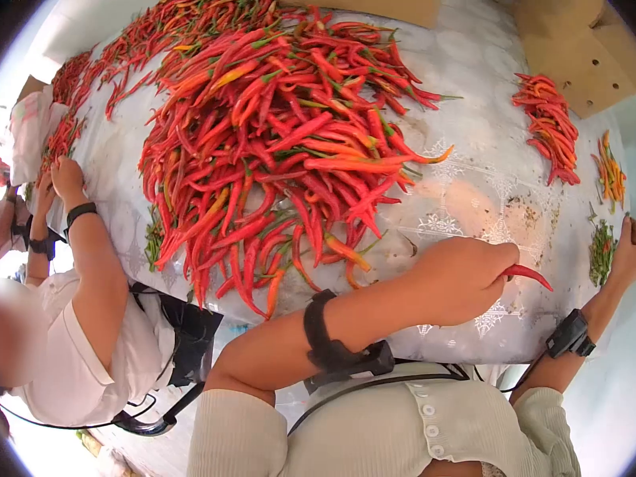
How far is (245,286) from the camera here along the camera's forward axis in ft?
0.841

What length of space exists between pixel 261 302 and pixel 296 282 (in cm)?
5.0

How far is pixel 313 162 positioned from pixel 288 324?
14.9 cm

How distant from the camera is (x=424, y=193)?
25.0 cm

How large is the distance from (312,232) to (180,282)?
0.643ft

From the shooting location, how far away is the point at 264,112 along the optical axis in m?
0.208

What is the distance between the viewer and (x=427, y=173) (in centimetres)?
24.8

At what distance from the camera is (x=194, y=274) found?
0.275 meters

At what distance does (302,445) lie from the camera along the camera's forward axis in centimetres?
16.8

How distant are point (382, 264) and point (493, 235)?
14.6 cm

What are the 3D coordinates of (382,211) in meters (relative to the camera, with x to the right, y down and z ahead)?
(0.068, -0.029, 0.253)

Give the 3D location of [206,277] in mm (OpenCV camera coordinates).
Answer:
(-136, 47, 273)

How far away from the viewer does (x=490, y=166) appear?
238 mm

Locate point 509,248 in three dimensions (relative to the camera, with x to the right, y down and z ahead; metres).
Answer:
(0.175, 0.007, 0.173)

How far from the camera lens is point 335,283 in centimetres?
25.8

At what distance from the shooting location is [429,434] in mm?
138

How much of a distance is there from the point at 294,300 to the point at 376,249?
107 mm
